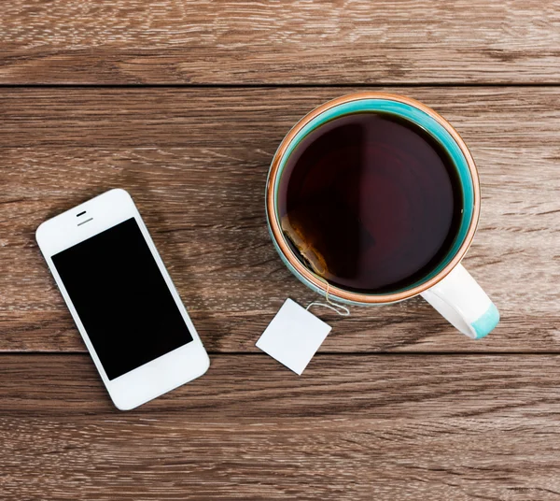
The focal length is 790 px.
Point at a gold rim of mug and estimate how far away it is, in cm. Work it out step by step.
Pixel: (322, 282)
Endpoints: (268, 213), (479, 191)
Apparent size = √((479 - 268)² + (213 - 191)²) = 212 px
True size ≈ 10.3 cm
Distance = focal length × true size / apparent size = 790 × 10.3 / 212 = 38.4 cm
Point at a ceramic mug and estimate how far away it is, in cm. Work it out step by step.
Pixel: (449, 269)
Endpoints: (316, 108), (486, 333)
Apparent size = √((486 - 316)² + (333 - 108)²) = 282 px
True size ≈ 13.9 cm
Distance = focal length × true size / apparent size = 790 × 13.9 / 282 = 38.9 cm
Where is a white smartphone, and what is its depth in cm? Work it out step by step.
Pixel: (122, 299)
Endpoints: (77, 206), (165, 391)
Apparent size = √((165 - 77)² + (391 - 206)²) = 205 px
True size ≈ 11.7 cm
Distance = focal length × true size / apparent size = 790 × 11.7 / 205 = 45.1 cm
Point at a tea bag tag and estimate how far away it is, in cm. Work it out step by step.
Pixel: (293, 336)
Endpoints: (277, 360), (309, 311)
Apparent size = √((309 - 277)² + (360 - 311)²) = 59 px
True size ≈ 3.3 cm
Distance = focal length × true size / apparent size = 790 × 3.3 / 59 = 44.2 cm
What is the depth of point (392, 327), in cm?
45.2
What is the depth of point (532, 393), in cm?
45.5
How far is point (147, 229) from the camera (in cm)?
45.0
